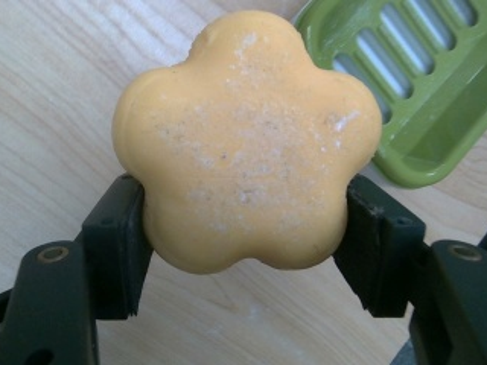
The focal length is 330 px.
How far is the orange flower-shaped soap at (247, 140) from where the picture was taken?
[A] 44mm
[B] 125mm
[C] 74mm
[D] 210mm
C
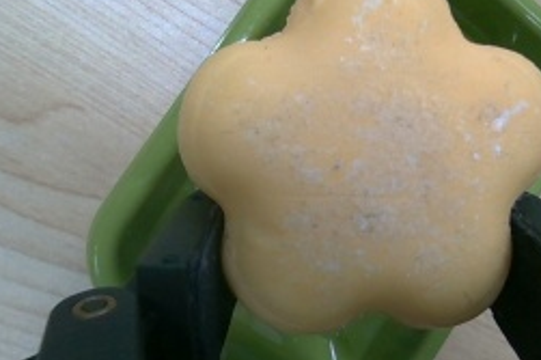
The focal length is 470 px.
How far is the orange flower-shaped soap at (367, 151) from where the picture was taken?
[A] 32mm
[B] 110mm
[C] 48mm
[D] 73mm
D
